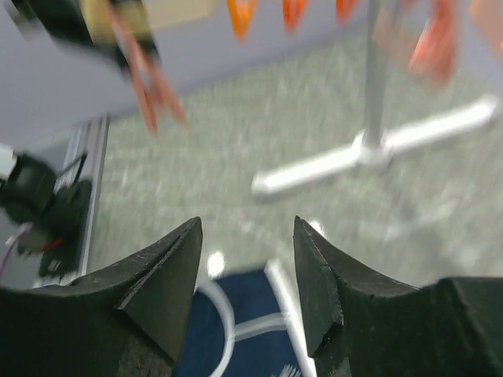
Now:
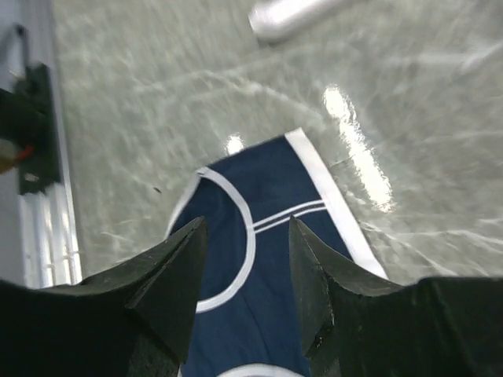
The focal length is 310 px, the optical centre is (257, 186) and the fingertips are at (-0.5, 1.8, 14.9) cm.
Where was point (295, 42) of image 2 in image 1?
[280, 203]
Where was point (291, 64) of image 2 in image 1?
[275, 215]
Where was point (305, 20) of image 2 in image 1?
[288, 189]
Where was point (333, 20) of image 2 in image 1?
[307, 192]
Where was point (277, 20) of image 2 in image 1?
[270, 185]
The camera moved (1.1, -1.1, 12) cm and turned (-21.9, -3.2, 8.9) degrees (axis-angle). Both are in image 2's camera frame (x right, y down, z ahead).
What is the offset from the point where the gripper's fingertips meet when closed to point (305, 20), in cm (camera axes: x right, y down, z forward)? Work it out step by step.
Match in image 1: (288, 189)
Lens distortion: small
Corrected for the turn = (288, 189) rotated by (21.9, 3.2, -8.9) degrees = (299, 58)
Disparity in y = 58 - 20 = 38 px
Pixels from centre = 58 - 186 = -128 px
Depth = (focal length × move down - pixels from centre × move ahead) / disparity = (310 × (-1.1) - (-128) × 12) / 38 = (-341 - (-1536)) / 38 = 1195 / 38 = 31.4 cm
Right of the camera ≈ 4.9 cm
Down from the camera ≈ -17.0 cm
Offset = (right, down, depth) - fingertips = (4.9, -17.0, 31.4) - (-0.5, 1.8, 14.9) = (5.4, -18.8, 16.5) cm
Between the fingers? no
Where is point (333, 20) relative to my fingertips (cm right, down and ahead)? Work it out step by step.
Match in image 1: (307, 192)
Lens distortion: small
Corrected for the turn = (307, 192) rotated by (21.9, 3.2, -8.9) degrees = (320, 58)
Disparity in y = 58 - 20 = 38 px
Pixels from centre = 58 - 186 = -128 px
Depth = (focal length × move down - pixels from centre × move ahead) / disparity = (310 × (-1.1) - (-128) × 12) / 38 = (-341 - (-1536)) / 38 = 1195 / 38 = 31.4 cm
Right of the camera ≈ 7.8 cm
Down from the camera ≈ -17.1 cm
Offset = (right, down, depth) - fingertips = (7.8, -17.1, 31.4) - (-0.5, 1.8, 14.9) = (8.3, -18.9, 16.5) cm
Between the fingers? no
